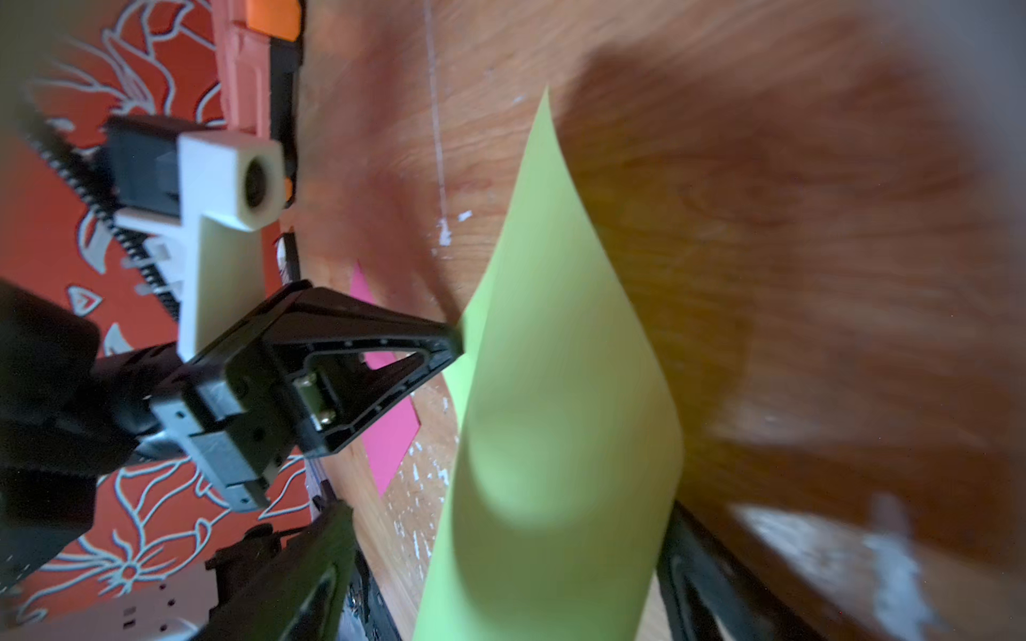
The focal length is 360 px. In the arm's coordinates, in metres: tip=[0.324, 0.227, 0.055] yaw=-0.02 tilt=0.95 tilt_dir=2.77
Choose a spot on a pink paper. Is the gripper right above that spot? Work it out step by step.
Pink paper: pixel (401, 430)
Where the gripper would land: (603, 464)
Error right in the image ≈ -0.177 m
Error up in the image ≈ -0.060 m (as if seen from straight overhead; perspective puts the point's pixel above the landing spot)
Image right, in the arm's axes = (cos(yaw), sin(yaw)) = (cos(-0.02), sin(-0.02)) = (1.000, -0.020)
Image up, in the arm's axes = (-sin(yaw), cos(yaw)) = (0.020, 1.000)
Move = error right × image right + error up × image up = -0.177 × (1.000, -0.020) + (-0.060) × (0.020, 1.000) = (-0.178, -0.056) m
Target = tip + move = (0.324, 0.227) + (-0.178, -0.056) = (0.146, 0.171) m
Length of the move = √((-0.178)² + (-0.056)²) = 0.187 m
Lined up (within 0.02 m)? 0.187 ≥ 0.02, so no
